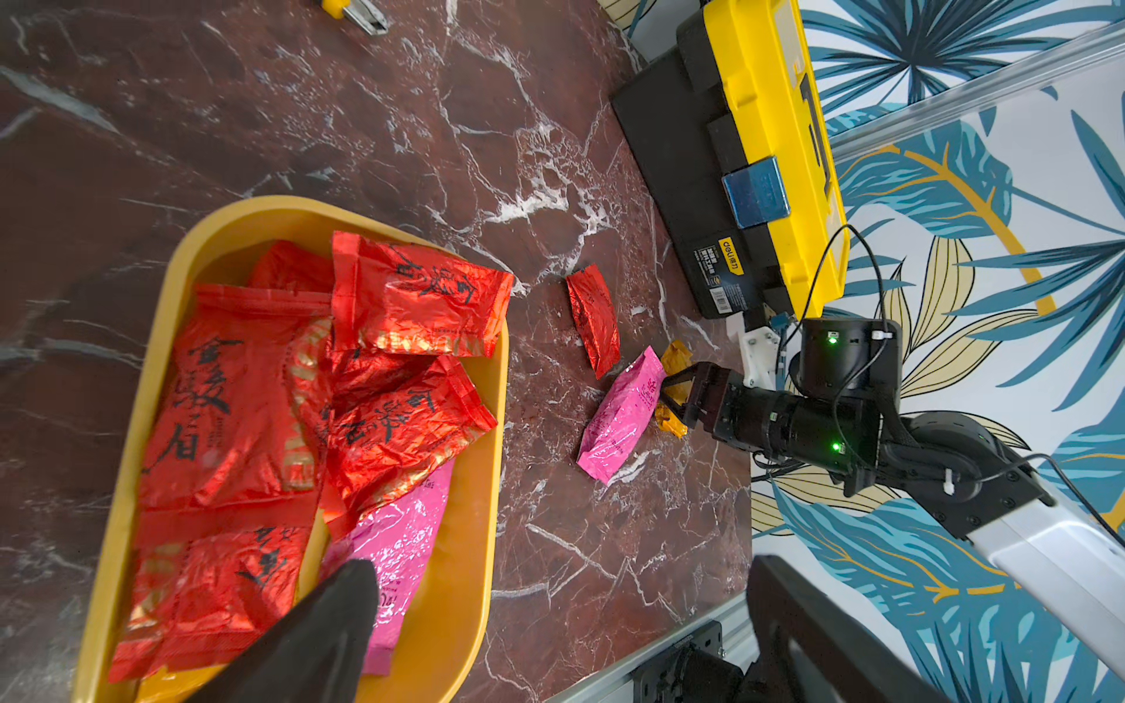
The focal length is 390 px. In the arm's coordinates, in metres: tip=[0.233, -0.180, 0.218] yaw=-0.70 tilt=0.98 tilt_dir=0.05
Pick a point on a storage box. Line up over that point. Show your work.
Storage box: pixel (217, 255)
Spot straight below the gripper: (333, 485)
Gap right in the picture ≈ -0.054 m
Gap up in the picture ≈ 0.102 m
Picture right, in the arm's axes = (cos(yaw), sin(yaw)) = (cos(-0.70), sin(-0.70)) = (0.765, -0.644)
Picture up, in the arm's axes = (-sin(yaw), cos(yaw)) = (0.644, 0.765)
Move = gap right × picture right + gap up × picture up = -0.054 × (0.765, -0.644) + 0.102 × (0.644, 0.765) = (0.024, 0.113) m
Target = tip + move = (0.233, -0.180) + (0.024, 0.113) = (0.257, -0.067) m
Length of the move = √(0.024² + 0.113²) = 0.116 m
Lined up to begin with (within 0.02 m)? 0.116 ≥ 0.02, so no
